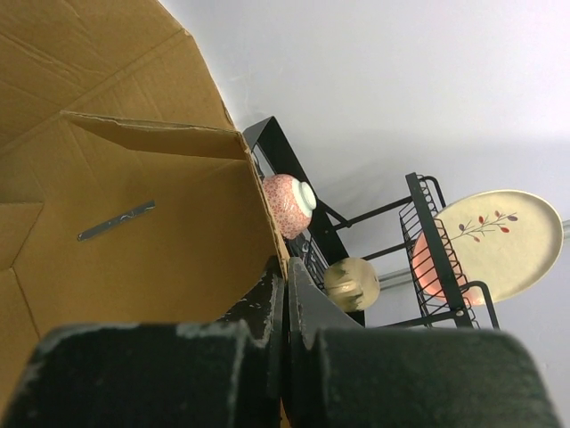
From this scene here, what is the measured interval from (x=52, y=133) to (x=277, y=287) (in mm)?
180

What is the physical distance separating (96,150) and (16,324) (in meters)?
0.124

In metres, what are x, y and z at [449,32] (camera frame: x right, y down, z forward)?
(0.238, -0.274, 0.510)

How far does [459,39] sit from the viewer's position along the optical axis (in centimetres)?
51.5

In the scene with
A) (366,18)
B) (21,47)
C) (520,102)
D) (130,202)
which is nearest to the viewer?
(21,47)

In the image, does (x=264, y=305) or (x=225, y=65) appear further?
(x=225, y=65)

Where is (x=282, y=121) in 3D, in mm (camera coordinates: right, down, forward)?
(-10, -172, 626)

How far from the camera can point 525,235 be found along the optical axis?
49.7cm

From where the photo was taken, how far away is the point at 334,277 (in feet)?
2.133

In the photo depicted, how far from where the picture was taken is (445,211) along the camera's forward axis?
19.06 inches

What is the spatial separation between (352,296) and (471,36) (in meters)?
0.453

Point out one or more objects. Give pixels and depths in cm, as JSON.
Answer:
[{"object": "box", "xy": [134, 205], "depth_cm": 19.9}]

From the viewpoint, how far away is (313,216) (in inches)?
26.46

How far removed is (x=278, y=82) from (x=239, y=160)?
17.56 inches

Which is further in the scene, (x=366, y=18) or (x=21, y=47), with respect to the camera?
(x=366, y=18)

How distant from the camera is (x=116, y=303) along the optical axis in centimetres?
20.6

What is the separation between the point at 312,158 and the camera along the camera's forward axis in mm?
668

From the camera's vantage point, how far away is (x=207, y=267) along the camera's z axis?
192 millimetres
